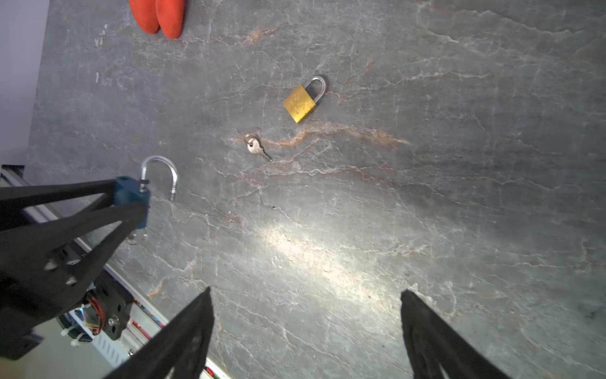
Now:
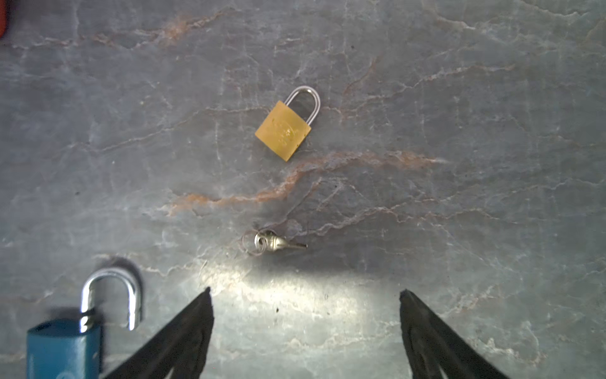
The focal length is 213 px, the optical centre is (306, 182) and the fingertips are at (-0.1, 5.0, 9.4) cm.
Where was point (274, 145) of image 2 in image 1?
[292, 112]
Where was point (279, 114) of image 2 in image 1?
[298, 93]
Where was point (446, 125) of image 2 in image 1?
[415, 116]
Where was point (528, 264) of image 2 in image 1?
[462, 238]
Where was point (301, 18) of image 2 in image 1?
[327, 30]
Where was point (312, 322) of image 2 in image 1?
[295, 228]
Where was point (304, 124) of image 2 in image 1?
[311, 101]
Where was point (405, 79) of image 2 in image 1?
[390, 77]
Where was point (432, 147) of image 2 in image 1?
[400, 131]
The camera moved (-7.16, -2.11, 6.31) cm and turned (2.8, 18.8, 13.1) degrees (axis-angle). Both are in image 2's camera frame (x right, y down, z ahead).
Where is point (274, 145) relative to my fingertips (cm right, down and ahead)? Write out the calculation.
Match in image 1: (292, 112)
Lens distortion: small
With the camera's turn undone = (292, 112) rotated by (-2.8, -18.8, -13.1) degrees = (203, 131)
Parallax in x = 203 - 274 = -71 px
Pixels from centre = 203 - 306 = -103 px
Depth = (focal length × move right - pixels from centre × move ahead) / parallax = (213 × (-7.16) - (-103) × 6.31) / (-71) = (-1525.08 - (-649.93)) / (-71) = -875.15 / (-71) = 12.3 cm
Right of the camera ≈ -1.9 cm
Down from the camera ≈ -2.0 cm
Offset = (right, down, depth) - fingertips = (-1.9, -2.0, 12.3) - (-0.1, 5.0, 9.4) = (-1.8, -7.0, 2.9) cm
Between the fingers? no
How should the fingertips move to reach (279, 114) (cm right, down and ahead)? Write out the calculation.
Match in image 1: (298, 93)
Lens distortion: small
With the camera's turn undone = (298, 93) rotated by (-2.8, -18.8, -13.1) degrees = (205, 111)
Parallax in x = 205 - 279 = -74 px
Pixels from centre = 205 - 306 = -101 px
Depth = (focal length × move right - pixels from centre × move ahead) / parallax = (213 × (-7.16) - (-101) × 6.31) / (-74) = (-1525.08 - (-637.31)) / (-74) = -887.77 / (-74) = 12.0 cm
Right of the camera ≈ -1.5 cm
Down from the camera ≈ -3.6 cm
Offset = (right, down, depth) - fingertips = (-1.5, -3.6, 12.0) - (-0.1, 5.0, 9.4) = (-1.4, -8.6, 2.6) cm
Between the fingers? no
